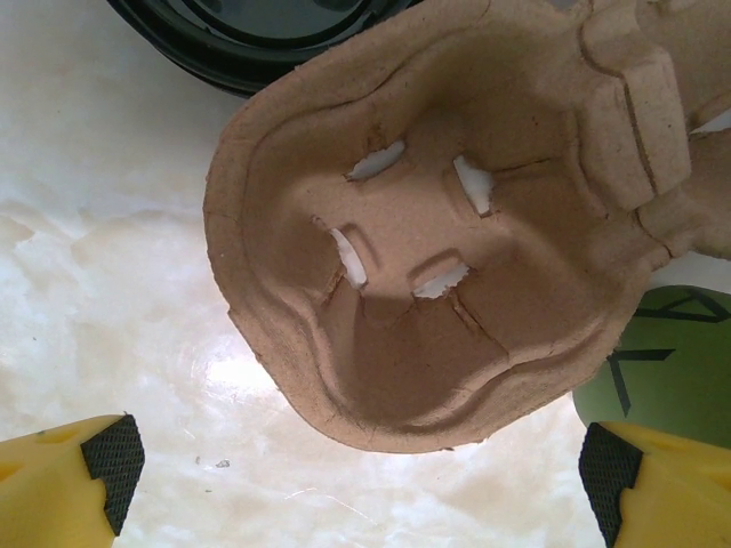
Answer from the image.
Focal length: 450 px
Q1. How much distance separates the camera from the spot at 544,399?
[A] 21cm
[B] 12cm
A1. B

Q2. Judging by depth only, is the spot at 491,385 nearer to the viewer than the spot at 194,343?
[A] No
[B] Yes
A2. B

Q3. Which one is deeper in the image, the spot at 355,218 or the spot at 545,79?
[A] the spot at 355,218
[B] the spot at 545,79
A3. A

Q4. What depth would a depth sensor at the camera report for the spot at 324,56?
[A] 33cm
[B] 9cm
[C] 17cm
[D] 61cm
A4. B

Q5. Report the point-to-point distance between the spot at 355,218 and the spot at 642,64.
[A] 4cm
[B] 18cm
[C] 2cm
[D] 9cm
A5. D

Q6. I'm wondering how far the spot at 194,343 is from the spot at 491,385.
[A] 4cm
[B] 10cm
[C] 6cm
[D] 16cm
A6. B

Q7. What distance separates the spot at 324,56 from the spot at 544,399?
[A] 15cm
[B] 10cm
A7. B

